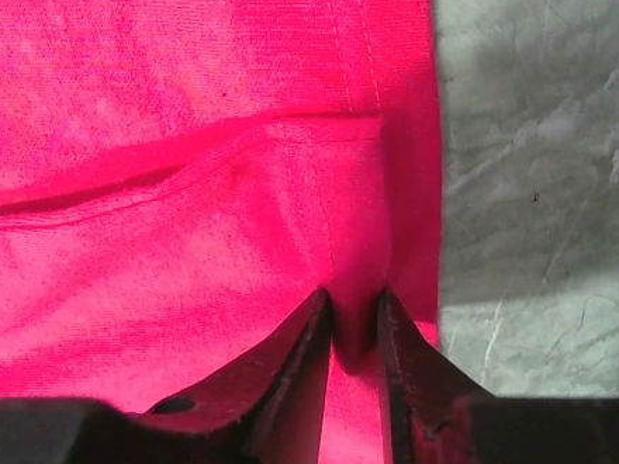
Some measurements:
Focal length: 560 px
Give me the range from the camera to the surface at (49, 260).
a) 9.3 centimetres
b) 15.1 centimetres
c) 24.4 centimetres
b
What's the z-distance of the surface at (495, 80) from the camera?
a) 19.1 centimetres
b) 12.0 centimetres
b
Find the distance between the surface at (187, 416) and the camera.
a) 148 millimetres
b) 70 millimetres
b
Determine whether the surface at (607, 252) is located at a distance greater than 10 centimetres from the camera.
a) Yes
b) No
a
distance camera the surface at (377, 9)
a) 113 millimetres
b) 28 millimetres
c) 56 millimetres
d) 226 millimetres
a
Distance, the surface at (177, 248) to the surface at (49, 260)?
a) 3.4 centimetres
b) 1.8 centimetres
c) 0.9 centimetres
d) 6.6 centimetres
a
